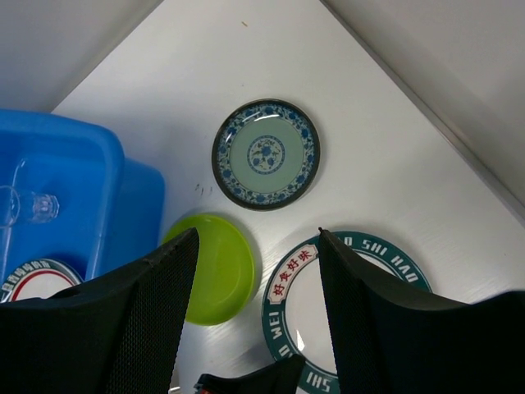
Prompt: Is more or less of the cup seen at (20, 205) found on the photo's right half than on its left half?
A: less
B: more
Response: A

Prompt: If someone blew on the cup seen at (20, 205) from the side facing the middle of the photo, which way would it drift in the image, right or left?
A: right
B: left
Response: B

